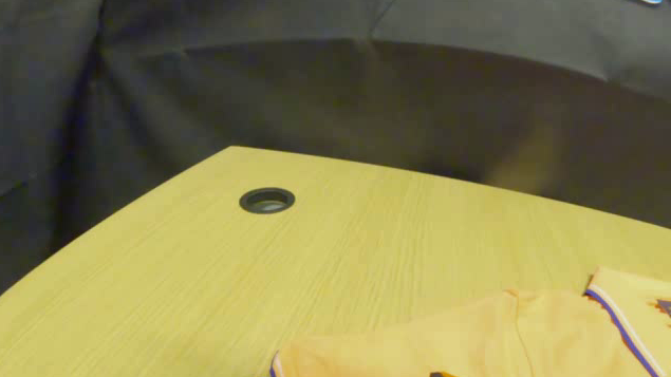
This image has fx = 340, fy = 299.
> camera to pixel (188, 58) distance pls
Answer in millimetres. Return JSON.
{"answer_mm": 517}
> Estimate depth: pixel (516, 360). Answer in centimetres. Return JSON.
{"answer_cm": 14.9}
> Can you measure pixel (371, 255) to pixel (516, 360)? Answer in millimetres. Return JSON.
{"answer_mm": 135}
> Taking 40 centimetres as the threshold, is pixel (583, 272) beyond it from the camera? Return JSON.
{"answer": false}
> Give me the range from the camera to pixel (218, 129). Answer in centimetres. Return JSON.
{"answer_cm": 54.8}
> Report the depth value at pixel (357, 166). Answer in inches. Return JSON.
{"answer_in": 16.4}
